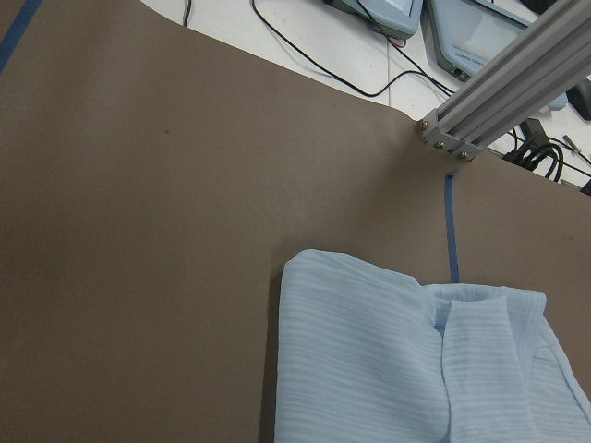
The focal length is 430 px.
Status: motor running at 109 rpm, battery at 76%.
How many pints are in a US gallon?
There are 8 US pints in a US gallon.

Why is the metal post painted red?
It isn't red; the post is bare silver-grey metal.

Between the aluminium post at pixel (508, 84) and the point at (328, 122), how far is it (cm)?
16.1

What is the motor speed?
109 rpm

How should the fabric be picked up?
Pinch a fold and lift gently.

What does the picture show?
A pale blue striped garment lies on a brown surface marked with blue tape, with a metal post, cables and electronic devices behind it.

